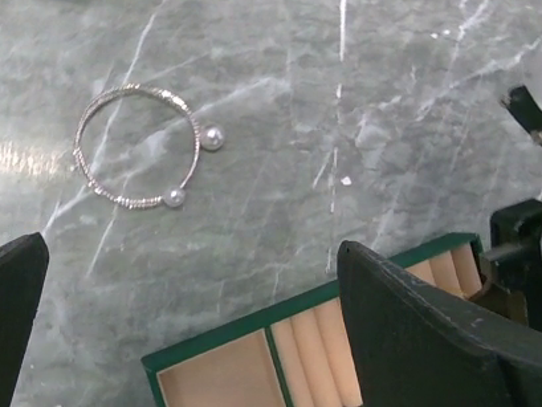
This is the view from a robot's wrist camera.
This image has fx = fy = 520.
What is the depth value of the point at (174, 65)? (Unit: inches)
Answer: 11.5 inches
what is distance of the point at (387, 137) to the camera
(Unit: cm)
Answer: 34.3 centimetres
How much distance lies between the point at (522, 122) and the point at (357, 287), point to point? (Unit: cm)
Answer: 11.3 centimetres
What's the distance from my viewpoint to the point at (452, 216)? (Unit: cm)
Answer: 35.8 centimetres
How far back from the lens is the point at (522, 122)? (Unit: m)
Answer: 0.204 metres
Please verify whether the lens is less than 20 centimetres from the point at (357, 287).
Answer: Yes
